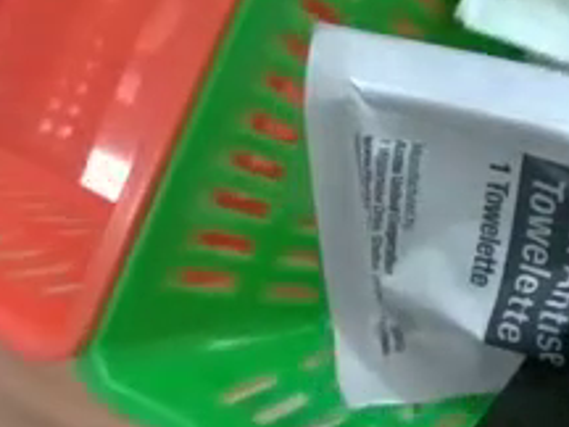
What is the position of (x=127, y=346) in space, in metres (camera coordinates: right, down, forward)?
(-0.023, 0.021, 0.143)

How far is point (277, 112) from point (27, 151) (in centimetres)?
9.3

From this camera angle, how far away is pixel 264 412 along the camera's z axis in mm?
141

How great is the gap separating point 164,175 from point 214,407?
36 millimetres

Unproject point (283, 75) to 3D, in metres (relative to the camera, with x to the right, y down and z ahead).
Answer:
(0.000, -0.023, 0.146)

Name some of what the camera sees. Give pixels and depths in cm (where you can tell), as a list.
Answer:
- green basket (317, 380): 15.6 cm
- white towelette packet (501, 235)

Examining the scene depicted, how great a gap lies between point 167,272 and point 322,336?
0.042 metres

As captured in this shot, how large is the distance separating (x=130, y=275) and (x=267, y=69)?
0.038 m

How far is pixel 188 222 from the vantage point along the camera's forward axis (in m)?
0.144

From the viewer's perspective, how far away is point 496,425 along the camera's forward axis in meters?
0.079

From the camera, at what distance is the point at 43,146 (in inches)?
8.66

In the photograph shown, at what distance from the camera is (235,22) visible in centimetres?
13.5

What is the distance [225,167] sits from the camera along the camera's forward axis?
5.69 inches

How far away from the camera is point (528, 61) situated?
0.539 feet

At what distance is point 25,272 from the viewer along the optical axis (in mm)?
161
